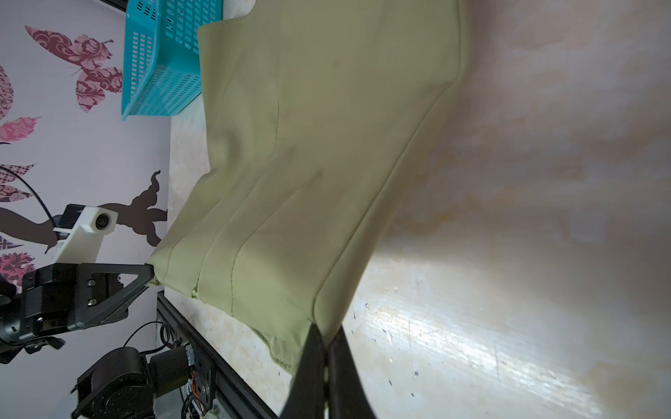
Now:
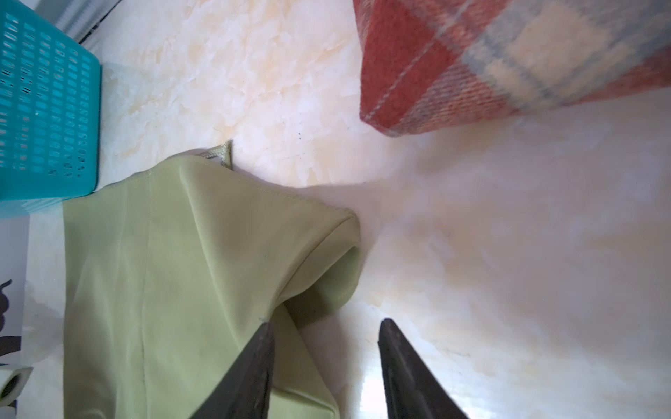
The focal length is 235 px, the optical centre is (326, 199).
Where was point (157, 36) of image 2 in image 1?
out of view
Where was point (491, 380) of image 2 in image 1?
[583, 47]
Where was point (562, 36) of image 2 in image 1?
out of view
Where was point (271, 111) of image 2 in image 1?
out of view
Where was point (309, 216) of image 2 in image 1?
out of view
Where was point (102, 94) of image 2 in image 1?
out of view
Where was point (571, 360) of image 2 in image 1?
out of view
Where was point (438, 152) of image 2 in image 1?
out of view
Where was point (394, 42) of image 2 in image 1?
out of view
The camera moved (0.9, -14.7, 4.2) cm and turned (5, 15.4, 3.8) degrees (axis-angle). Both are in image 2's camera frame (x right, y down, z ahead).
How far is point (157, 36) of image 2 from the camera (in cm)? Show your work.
Same point in image 1: out of view, so can't triangulate
Estimated depth ≈ 28.2 cm
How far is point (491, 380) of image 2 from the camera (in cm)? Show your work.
Same point in image 1: (583, 47)
Lens distortion: small, but non-square pixels can throw off triangulation
Estimated depth ≈ 11.1 cm
